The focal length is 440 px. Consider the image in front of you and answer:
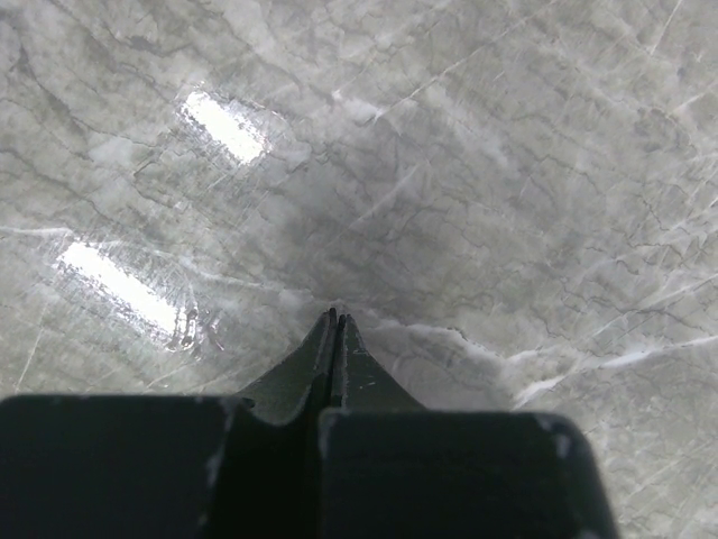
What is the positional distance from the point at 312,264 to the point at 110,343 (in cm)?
7.3

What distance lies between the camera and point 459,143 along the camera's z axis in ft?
0.484

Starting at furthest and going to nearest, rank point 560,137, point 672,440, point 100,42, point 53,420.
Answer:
point 672,440 → point 560,137 → point 100,42 → point 53,420

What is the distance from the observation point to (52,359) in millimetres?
145

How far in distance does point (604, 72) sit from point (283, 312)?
138 mm

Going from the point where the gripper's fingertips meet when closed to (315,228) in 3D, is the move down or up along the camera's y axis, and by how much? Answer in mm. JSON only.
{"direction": "up", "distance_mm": 32}

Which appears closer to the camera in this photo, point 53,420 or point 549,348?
point 53,420

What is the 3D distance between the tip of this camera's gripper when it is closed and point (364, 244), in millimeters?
28

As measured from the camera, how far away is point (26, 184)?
133 mm

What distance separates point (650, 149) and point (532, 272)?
0.061 metres

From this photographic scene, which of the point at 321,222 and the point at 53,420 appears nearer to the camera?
the point at 53,420

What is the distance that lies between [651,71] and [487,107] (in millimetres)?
61

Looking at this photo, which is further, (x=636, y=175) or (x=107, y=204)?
(x=636, y=175)

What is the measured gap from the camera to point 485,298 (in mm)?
160

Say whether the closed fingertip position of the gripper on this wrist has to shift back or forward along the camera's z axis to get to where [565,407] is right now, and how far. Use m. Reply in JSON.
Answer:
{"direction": "forward", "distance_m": 0.025}

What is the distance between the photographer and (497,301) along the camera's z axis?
16.1 cm

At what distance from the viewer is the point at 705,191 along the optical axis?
0.163 m

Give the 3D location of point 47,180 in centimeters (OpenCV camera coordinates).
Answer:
(-9.6, -2.8, 13.4)

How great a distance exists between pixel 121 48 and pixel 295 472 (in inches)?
5.28

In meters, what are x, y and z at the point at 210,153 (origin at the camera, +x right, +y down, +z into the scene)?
(-0.047, -0.038, 0.138)

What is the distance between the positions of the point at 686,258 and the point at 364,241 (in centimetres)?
12.6

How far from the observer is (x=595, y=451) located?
0.180 metres

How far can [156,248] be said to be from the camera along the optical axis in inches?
5.59

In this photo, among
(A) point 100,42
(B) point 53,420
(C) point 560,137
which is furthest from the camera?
(C) point 560,137

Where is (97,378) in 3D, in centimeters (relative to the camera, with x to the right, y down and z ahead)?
(-8.8, 3.6, 14.8)

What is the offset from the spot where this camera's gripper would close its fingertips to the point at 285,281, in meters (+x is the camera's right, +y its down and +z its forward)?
(-0.018, -0.015, 0.000)

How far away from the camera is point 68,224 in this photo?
13.7cm
